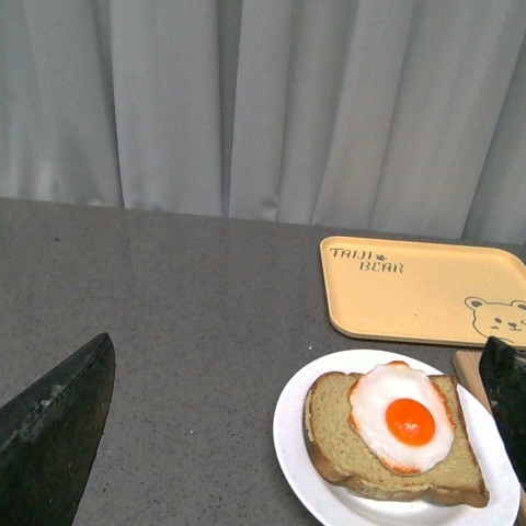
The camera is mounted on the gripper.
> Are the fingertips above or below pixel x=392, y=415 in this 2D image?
The fingertips appear above pixel x=392, y=415 in the 2D image.
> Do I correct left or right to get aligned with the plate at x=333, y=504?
To bring the tool in line with the plate at x=333, y=504, nudge it right.
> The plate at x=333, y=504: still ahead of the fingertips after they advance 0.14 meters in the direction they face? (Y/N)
N.
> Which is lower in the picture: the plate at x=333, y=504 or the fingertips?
The plate at x=333, y=504 is lower in the picture.
